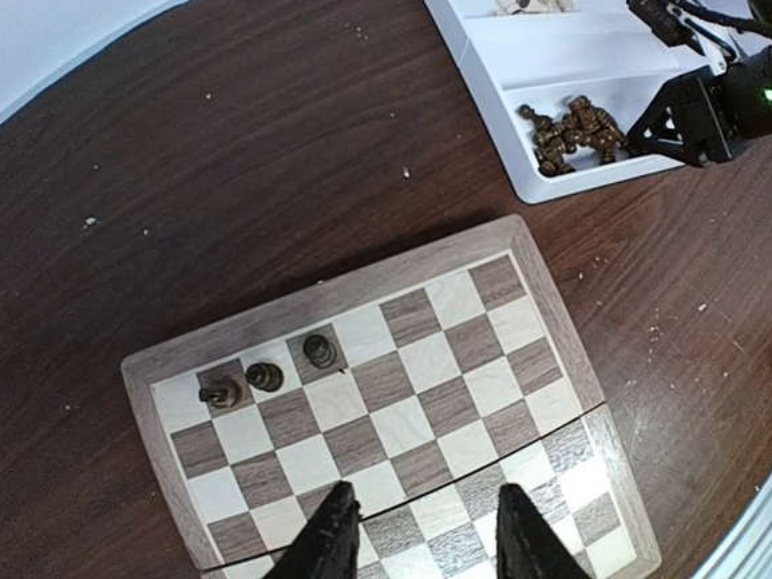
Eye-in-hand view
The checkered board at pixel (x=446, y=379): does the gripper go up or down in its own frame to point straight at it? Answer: Move the gripper down.
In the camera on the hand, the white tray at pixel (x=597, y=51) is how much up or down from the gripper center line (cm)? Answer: Offset is 12.5 cm up.
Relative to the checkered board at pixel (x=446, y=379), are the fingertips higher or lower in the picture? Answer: In the picture, the fingertips appear lower than the checkered board at pixel (x=446, y=379).
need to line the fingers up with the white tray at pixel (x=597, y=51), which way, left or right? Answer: I'd say right.
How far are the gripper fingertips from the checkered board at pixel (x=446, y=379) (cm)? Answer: About 17.7 cm straight-line.
